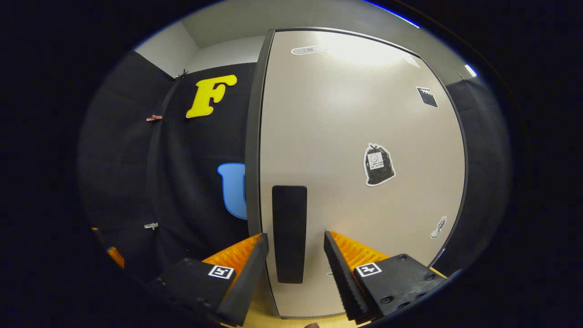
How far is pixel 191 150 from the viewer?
46.9 centimetres

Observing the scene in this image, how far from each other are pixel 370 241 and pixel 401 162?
0.12m

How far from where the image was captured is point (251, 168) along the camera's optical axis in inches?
5.11

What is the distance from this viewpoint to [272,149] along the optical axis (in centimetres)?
13.6

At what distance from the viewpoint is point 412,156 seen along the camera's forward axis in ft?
0.45

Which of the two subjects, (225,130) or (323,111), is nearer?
(323,111)

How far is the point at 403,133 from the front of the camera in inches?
5.51

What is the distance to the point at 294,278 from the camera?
0.426 ft

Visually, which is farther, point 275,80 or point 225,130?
point 225,130

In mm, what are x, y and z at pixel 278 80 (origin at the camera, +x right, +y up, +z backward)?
(-15, 106, -130)

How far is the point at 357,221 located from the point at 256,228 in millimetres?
107

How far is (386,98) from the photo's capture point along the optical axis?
14.1 centimetres

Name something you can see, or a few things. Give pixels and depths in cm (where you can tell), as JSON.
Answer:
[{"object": "cabinet door", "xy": [360, 173], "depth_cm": 14.3}, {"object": "black handle", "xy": [289, 233]}]

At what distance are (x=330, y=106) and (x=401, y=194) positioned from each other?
0.471 feet

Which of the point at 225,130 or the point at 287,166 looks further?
the point at 225,130

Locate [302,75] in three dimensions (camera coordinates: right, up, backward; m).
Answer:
(0.011, 0.116, -0.133)

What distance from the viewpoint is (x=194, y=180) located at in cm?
46.0
